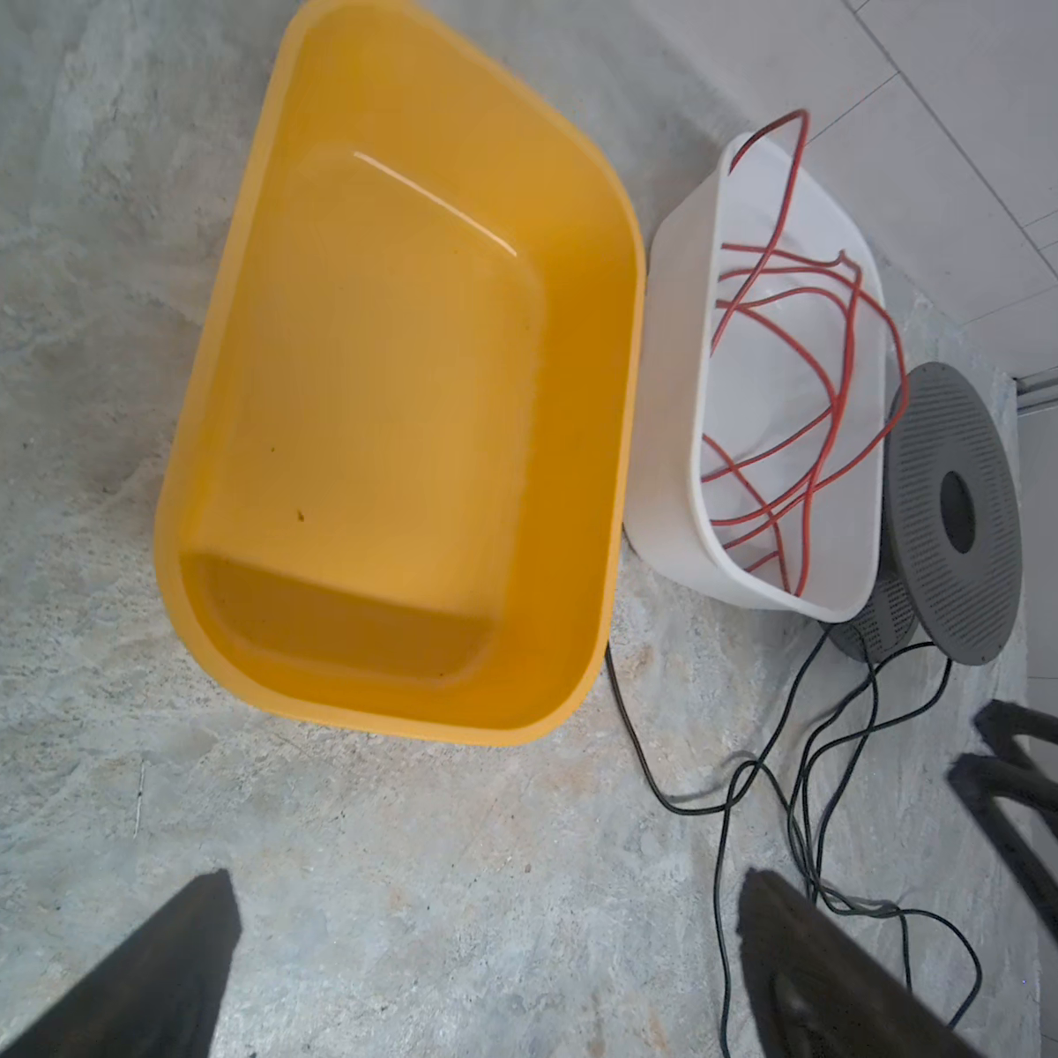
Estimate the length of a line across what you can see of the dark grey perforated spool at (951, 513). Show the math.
Actual size ≈ 19.4 cm
Edge pixels: (940, 364), (962, 662)
Size in pixels = √((962 - 940)² + (662 - 364)²) = 299 px
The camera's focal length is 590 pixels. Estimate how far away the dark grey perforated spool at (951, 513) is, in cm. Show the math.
Depth = focal length × actual size / size in pixels = 590 × 19.4 / 299 = 38.3 cm
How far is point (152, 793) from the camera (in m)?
0.207
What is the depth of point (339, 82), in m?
0.229
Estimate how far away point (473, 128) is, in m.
0.254
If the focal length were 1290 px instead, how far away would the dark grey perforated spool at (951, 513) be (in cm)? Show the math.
Depth = focal length × actual size / size in pixels = 1290 × 19.4 / 299 = 83.7 cm
